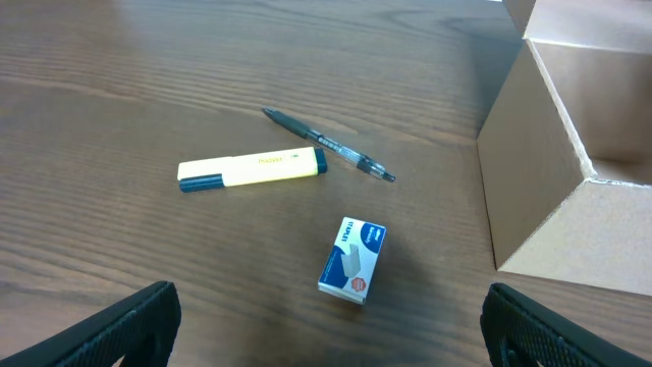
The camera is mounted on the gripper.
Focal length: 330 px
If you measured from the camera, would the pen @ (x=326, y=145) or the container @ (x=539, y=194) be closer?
The container is closer to the camera.
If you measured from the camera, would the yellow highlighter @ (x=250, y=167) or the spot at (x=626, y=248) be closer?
The spot at (x=626, y=248) is closer to the camera.
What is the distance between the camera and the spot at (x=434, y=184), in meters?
About 0.274 m from the camera.
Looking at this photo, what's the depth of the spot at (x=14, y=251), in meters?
It's 0.228 m away.
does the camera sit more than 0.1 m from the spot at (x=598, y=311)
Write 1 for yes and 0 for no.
1
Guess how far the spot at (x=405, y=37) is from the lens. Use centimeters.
42.6 cm from the camera.
